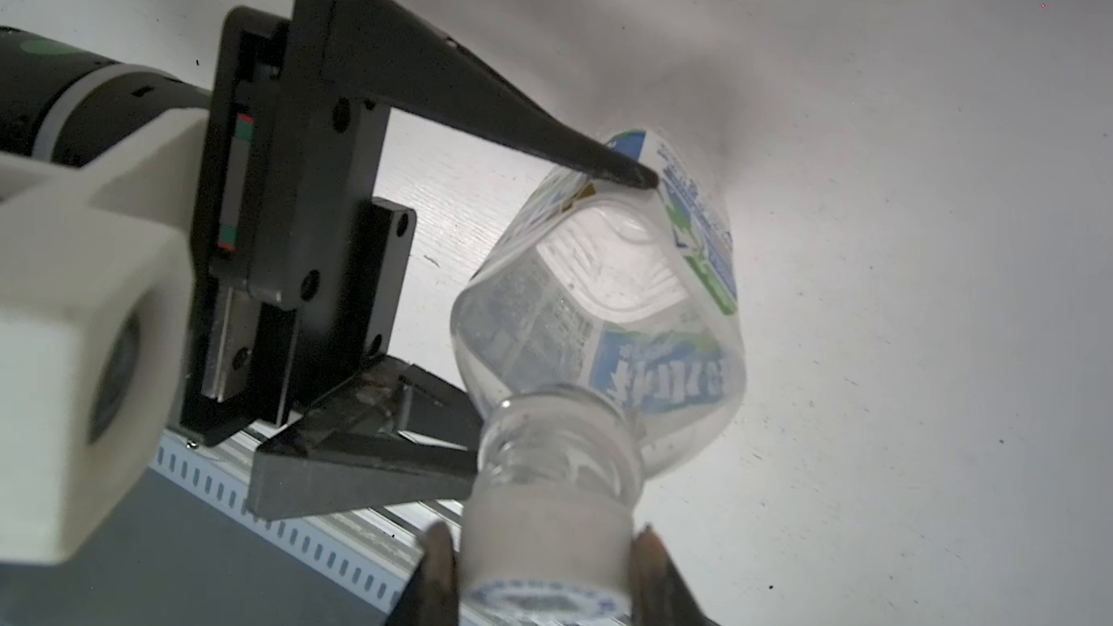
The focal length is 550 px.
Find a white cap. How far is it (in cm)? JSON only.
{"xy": [543, 536], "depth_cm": 8.1}
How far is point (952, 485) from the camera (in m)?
0.28
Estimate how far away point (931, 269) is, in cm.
24.9
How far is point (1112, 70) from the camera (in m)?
0.21
